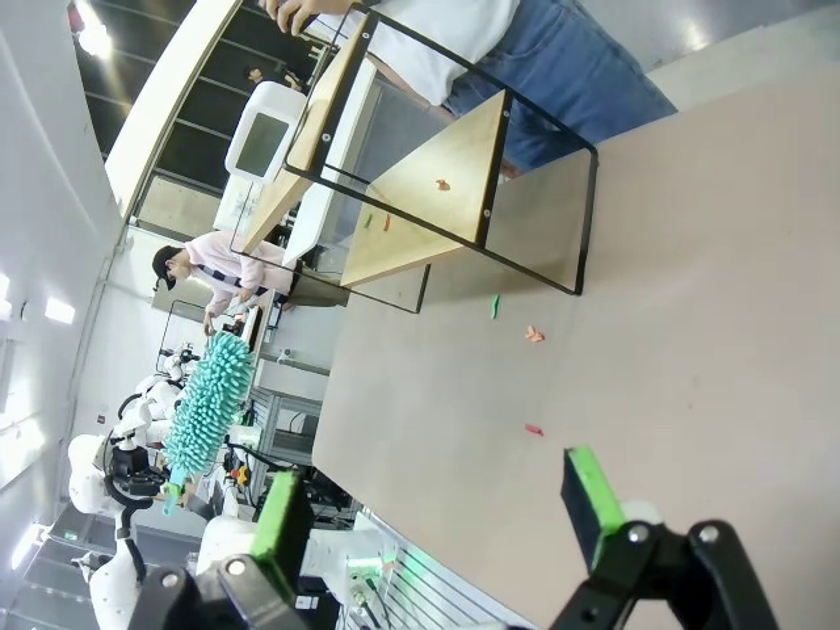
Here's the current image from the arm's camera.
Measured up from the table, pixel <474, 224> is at 0.161m.
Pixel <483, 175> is 0.162m above the table.
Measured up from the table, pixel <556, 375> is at 0.000m.
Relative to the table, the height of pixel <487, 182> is 0.161m.
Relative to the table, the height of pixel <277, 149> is 0.357m.
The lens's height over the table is 0.394m.
